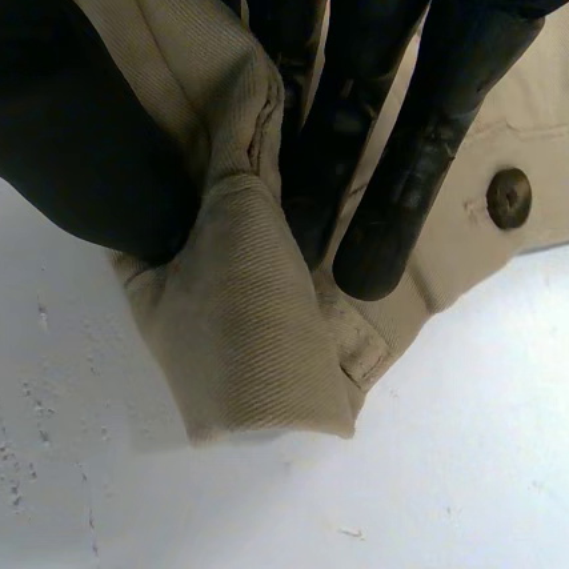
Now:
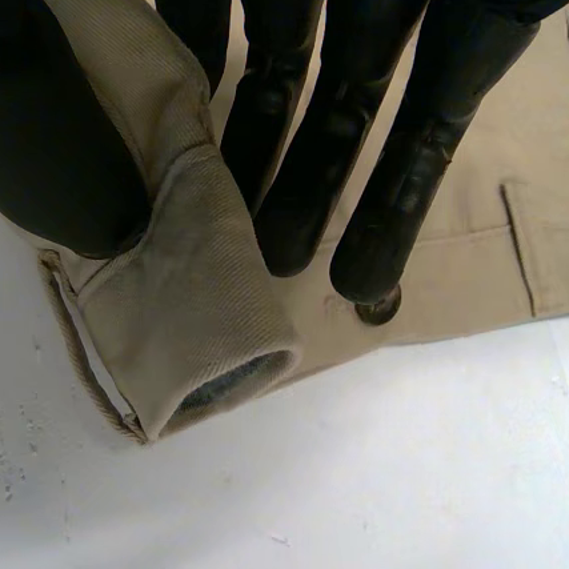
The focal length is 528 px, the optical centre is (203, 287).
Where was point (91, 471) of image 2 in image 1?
[119, 462]
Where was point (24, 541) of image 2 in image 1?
[39, 556]
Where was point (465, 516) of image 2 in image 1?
[559, 493]
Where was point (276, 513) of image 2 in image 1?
[346, 502]
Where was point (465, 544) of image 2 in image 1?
[561, 526]
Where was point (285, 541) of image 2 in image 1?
[359, 535]
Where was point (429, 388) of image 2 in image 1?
[510, 345]
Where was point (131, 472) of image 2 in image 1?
[169, 461]
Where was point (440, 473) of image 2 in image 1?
[528, 444]
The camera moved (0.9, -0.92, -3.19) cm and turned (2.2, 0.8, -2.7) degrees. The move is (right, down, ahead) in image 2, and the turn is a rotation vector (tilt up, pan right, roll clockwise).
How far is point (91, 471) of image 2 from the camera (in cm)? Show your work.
Match in image 1: (119, 462)
Lens distortion: small
With the camera's turn undone = (119, 462) rotated by (-2.2, -0.8, 2.7) degrees = (101, 481)
Parallax in x = 101 - 91 = 10 px
Pixels from centre = 101 - 203 = -102 px
Depth = (focal length * move right - pixels from centre * move ahead) / parallax = (528 * 0.9 - (-102) * (-3.19)) / 10 = (475.2 - 325.38) / 10 = 149.82 / 10 = 15.0 cm
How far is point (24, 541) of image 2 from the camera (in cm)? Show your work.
Match in image 1: (39, 556)
Lens distortion: small
With the camera's turn undone = (39, 556) rotated by (-2.2, -0.8, 2.7) degrees = (14, 575)
Parallax in y = 575 - 541 = 34 px
Pixels from centre = 575 - 287 = 288 px
Depth = (focal length * move down - pixels from centre * move ahead) / parallax = (528 * (-0.92) - 288 * (-3.19)) / 34 = (-485.76 - (-918.72)) / 34 = 432.96 / 34 = 12.7 cm
